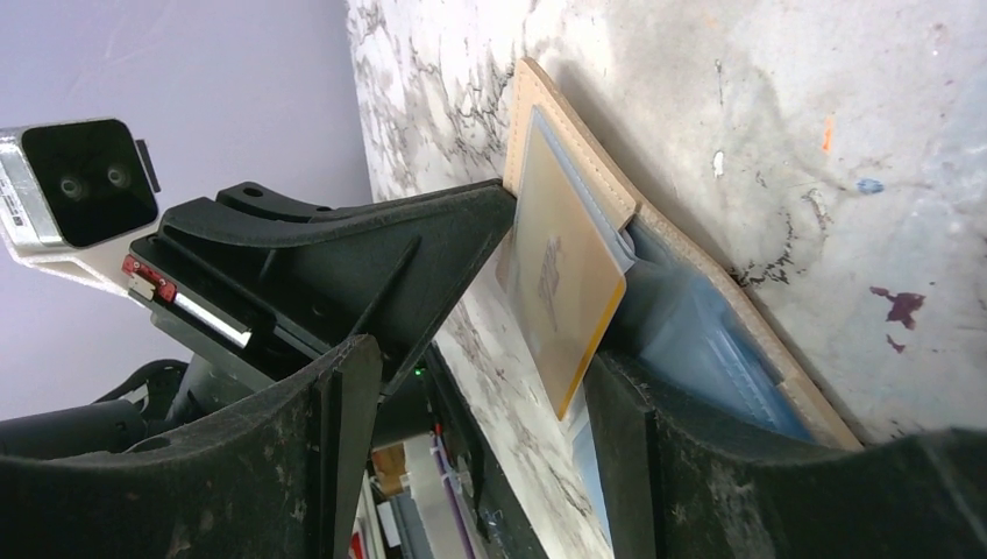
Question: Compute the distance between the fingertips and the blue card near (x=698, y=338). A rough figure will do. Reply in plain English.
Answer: approx 3in

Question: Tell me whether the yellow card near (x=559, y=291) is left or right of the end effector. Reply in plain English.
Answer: It's right for the yellow card near (x=559, y=291).

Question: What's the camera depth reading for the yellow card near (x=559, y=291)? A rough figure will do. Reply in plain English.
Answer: Approximately 6in.

